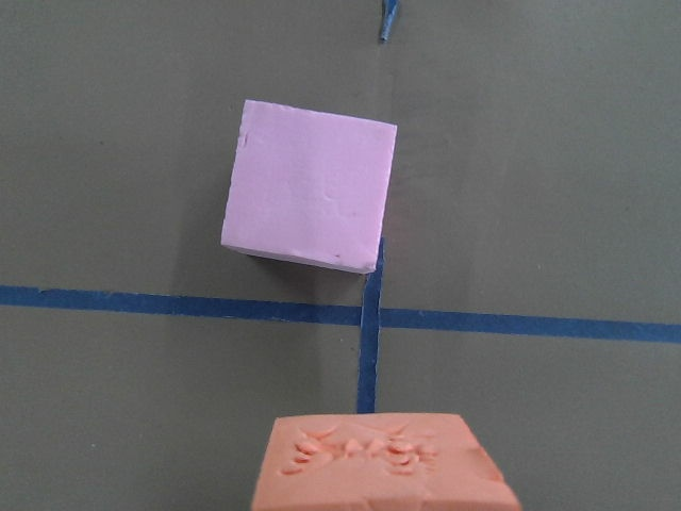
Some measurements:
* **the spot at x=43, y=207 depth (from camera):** 25.3 cm
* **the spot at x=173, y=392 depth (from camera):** 25.1 cm
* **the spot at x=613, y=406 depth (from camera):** 26.1 cm
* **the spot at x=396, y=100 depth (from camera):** 26.5 cm
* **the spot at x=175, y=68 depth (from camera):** 26.0 cm
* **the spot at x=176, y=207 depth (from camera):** 25.7 cm
